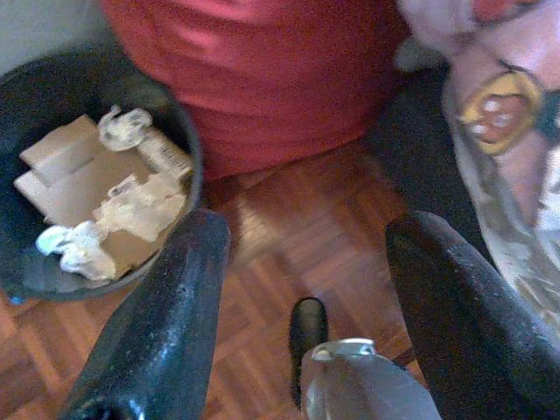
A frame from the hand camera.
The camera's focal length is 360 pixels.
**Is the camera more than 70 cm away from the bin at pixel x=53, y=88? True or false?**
False

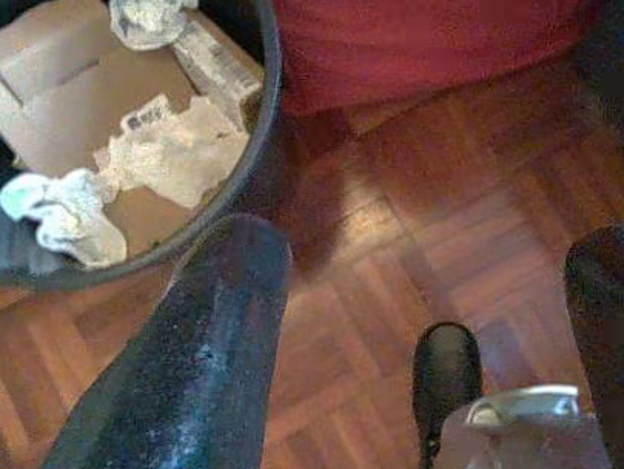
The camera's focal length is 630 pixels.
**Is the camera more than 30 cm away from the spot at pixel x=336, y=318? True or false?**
True

